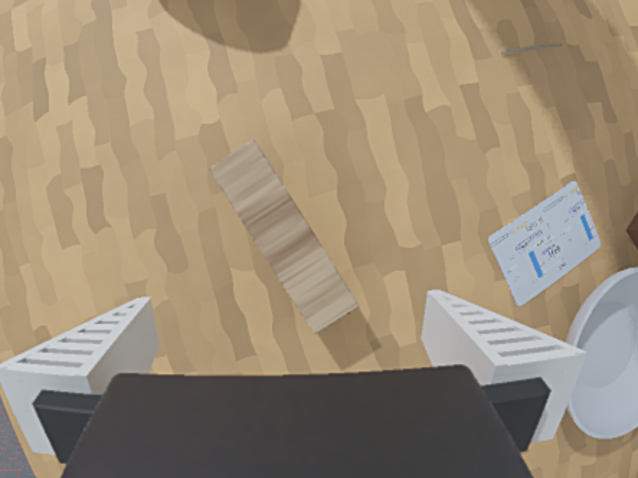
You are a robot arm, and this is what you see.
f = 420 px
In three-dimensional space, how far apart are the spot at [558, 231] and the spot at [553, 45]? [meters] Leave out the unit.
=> 0.138
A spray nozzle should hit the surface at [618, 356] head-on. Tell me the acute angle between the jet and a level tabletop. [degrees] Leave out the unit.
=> 90
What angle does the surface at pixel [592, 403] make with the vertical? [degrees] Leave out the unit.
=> 52
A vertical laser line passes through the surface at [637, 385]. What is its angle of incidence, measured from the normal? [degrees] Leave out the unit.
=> 43
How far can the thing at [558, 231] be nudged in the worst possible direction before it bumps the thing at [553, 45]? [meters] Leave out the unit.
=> 0.098
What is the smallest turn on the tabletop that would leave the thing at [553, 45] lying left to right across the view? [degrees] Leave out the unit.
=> 17
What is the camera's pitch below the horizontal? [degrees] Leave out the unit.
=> 87
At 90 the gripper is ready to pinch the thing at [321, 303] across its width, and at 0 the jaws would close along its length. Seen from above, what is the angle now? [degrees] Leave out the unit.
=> 59
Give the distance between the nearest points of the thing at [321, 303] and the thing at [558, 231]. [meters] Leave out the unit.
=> 0.097
